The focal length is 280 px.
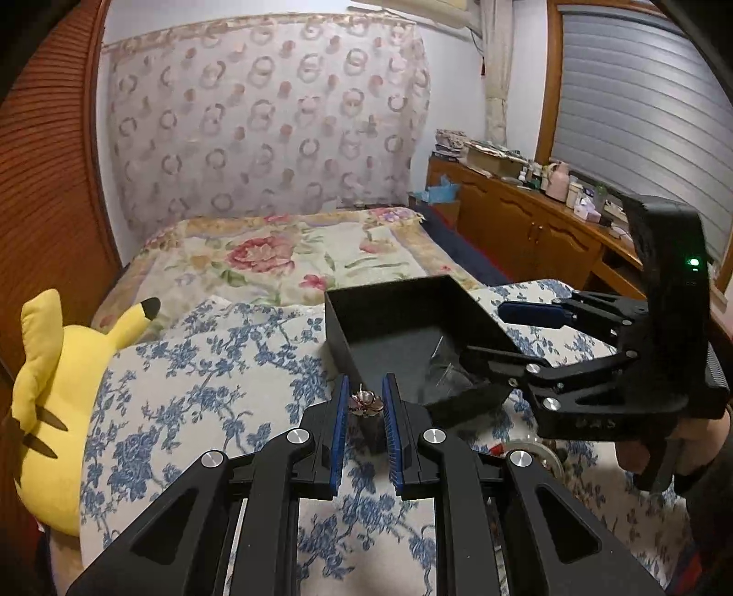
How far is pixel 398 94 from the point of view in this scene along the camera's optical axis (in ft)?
5.160

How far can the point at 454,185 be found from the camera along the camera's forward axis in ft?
5.805

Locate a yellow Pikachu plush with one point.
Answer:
(55, 408)

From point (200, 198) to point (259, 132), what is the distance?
0.599m

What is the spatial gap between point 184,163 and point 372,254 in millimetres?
1497

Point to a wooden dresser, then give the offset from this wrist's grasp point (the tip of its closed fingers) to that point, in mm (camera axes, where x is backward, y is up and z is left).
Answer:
[541, 220], offset (-1106, 521, -931)

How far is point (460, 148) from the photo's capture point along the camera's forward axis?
1747 mm

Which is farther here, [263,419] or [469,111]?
[469,111]

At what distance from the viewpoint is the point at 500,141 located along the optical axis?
5.400ft

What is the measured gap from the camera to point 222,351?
24.8 cm

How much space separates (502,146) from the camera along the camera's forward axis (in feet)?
5.440

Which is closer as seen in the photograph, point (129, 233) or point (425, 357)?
point (425, 357)

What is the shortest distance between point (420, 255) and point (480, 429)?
0.901m

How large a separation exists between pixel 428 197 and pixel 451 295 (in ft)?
5.542

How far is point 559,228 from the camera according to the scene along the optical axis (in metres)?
1.139

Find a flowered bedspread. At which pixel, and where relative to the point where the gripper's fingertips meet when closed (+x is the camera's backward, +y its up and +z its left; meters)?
(284, 252), offset (-0.863, 0.253, 0.300)

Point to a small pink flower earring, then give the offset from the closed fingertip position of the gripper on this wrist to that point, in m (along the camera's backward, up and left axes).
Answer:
[365,404], offset (0.005, -0.008, 0.000)

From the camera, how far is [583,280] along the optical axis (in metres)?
1.057

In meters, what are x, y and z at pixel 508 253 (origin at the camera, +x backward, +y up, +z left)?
(-1.501, 0.350, -0.842)

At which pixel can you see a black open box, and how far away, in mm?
[367, 303], 255 mm

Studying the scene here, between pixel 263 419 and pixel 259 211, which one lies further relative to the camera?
pixel 259 211

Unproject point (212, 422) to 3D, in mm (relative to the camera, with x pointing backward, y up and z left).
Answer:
(-189, -88, 123)
